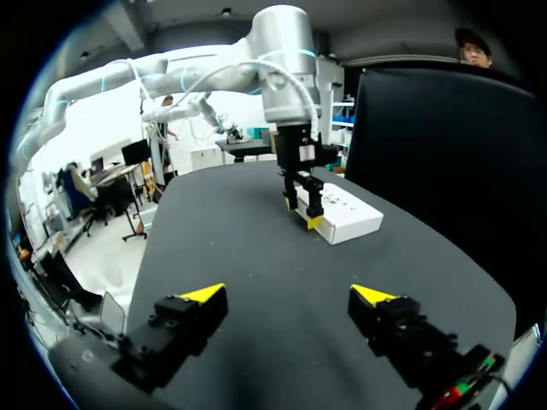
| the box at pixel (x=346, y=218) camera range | 335 millimeters |
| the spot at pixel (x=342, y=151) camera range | 3274 millimeters |
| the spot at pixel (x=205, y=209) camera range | 447 millimeters |
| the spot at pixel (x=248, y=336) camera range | 176 millimeters |
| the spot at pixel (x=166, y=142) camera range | 1539 millimeters |
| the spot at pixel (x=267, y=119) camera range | 253 millimeters |
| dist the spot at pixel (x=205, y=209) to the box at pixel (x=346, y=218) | 352 millimeters |
